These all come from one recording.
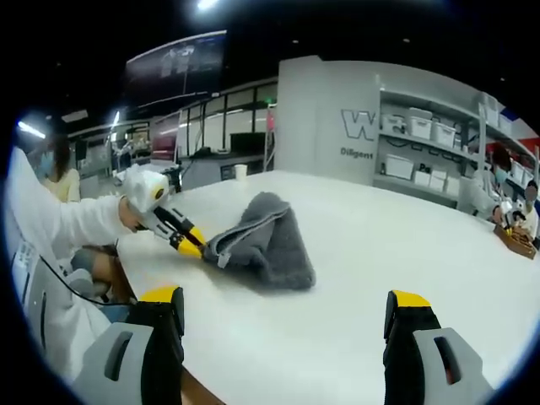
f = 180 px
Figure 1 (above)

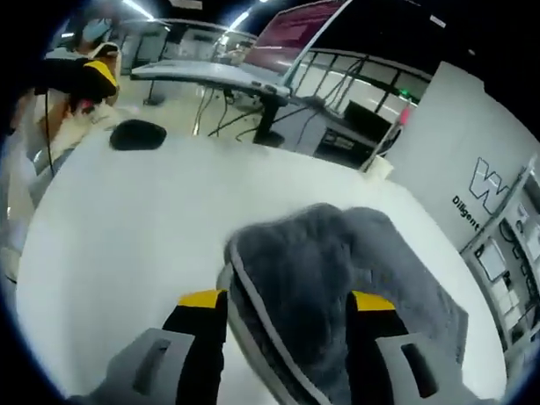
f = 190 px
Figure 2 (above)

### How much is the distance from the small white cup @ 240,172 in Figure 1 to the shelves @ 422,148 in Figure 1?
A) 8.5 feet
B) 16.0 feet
A)

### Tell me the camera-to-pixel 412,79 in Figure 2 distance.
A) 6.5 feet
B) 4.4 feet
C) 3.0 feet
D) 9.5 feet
A)

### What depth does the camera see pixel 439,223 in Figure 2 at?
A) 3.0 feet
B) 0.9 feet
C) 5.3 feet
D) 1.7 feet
C)

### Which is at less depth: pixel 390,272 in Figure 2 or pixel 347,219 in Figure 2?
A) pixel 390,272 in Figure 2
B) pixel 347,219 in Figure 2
A)

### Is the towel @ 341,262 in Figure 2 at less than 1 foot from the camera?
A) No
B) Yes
B)

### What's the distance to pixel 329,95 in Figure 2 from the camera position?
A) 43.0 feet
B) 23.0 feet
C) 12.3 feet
C)

